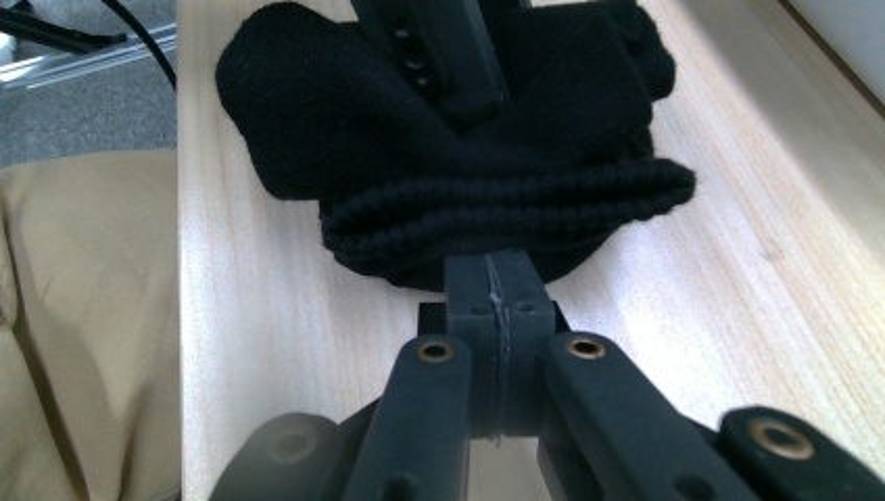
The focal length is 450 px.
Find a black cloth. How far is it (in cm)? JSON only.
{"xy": [533, 182], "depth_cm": 8.3}
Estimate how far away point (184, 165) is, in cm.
14.0
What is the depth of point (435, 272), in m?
0.097
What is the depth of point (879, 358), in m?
0.102
